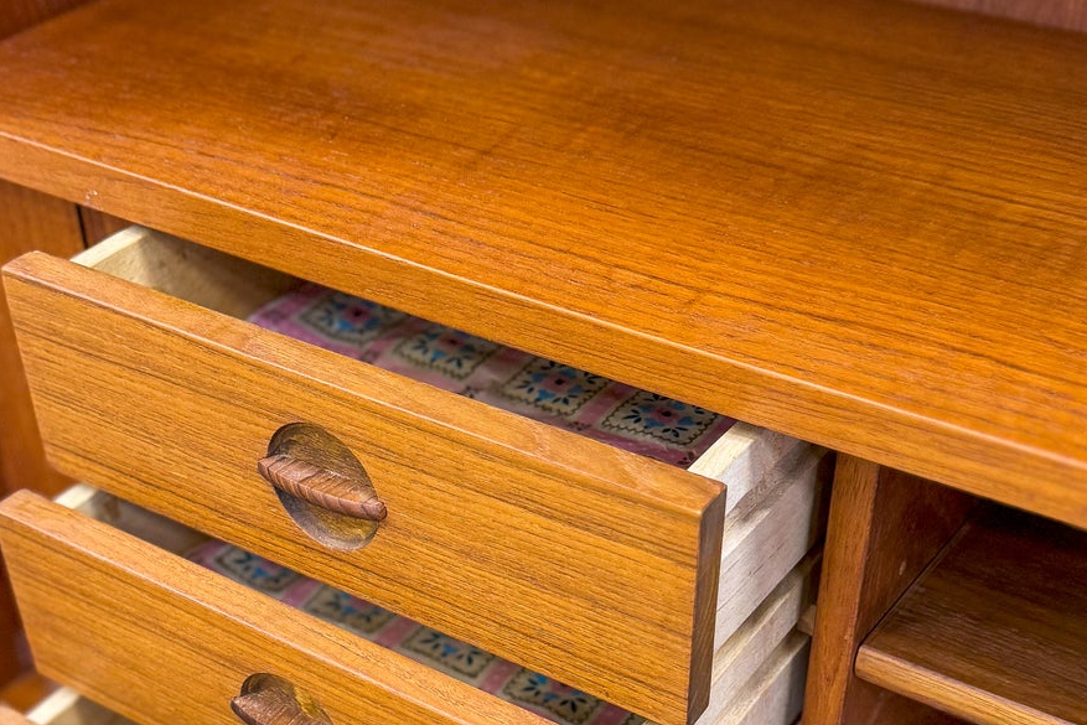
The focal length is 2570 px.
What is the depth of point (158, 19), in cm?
107.9
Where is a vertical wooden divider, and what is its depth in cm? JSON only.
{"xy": [853, 709], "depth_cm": 95.4}
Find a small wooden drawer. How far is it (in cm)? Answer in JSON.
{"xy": [407, 472], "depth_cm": 89.0}
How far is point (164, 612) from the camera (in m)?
0.97
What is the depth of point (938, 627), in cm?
93.7
